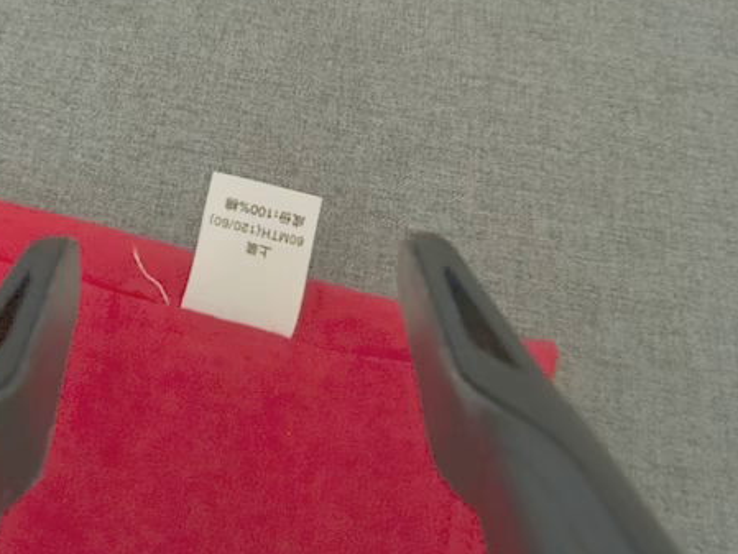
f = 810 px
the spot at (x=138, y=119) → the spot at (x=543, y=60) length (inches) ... 4.3
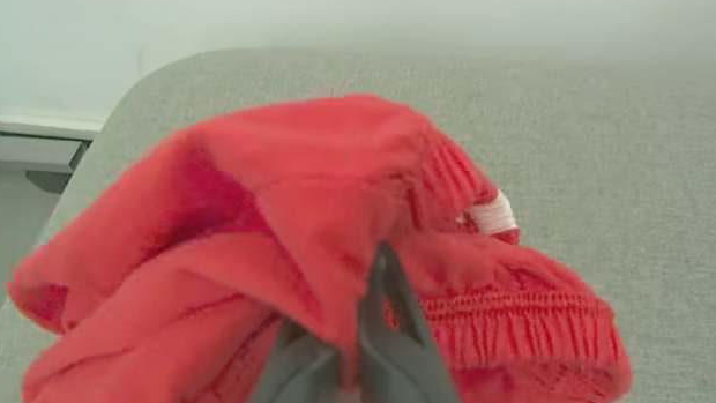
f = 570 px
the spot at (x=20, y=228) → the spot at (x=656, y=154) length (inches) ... 31.8
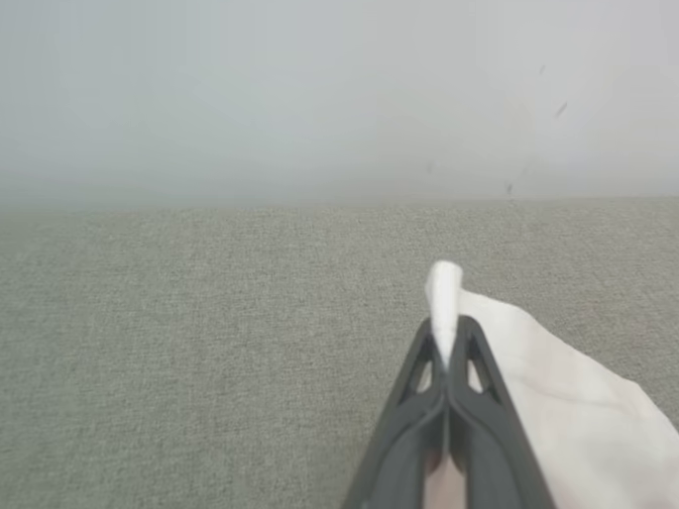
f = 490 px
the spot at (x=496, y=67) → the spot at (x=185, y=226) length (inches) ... 10.6
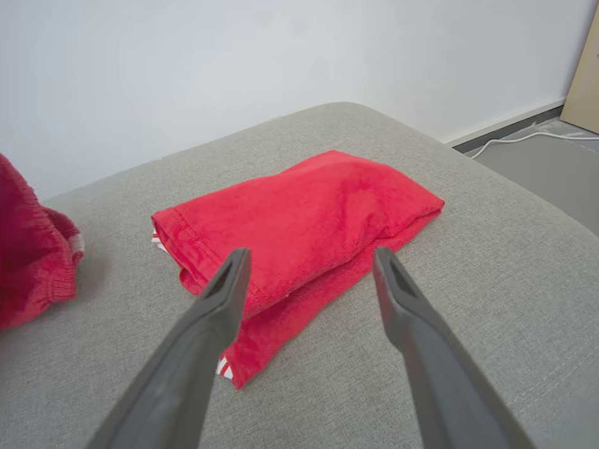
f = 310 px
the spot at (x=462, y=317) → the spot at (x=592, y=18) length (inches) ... 44.9
